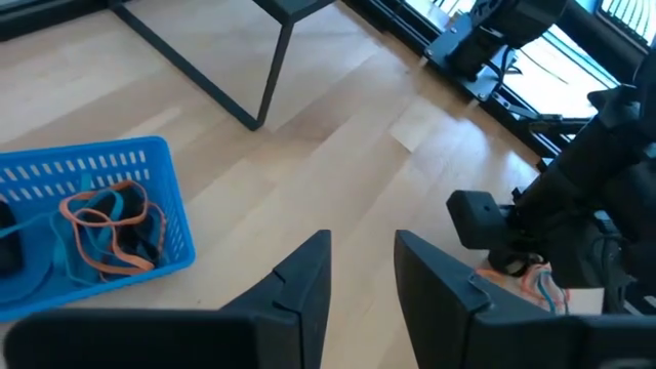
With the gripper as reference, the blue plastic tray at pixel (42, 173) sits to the left.
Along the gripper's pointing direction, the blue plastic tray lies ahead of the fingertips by 0.139 metres.
